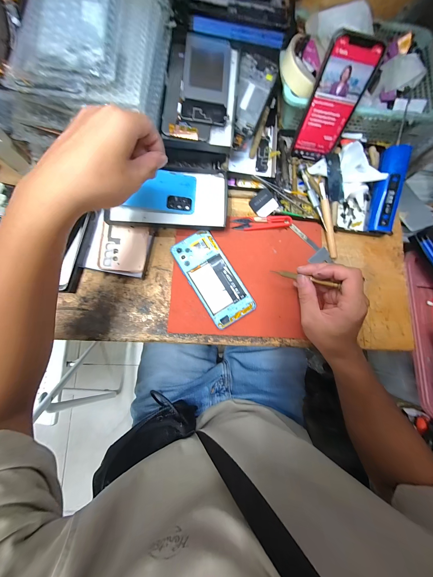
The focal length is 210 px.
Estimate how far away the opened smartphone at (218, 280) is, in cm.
33.1
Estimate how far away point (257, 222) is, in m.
0.351
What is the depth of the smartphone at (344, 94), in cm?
31.8
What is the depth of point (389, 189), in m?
0.325
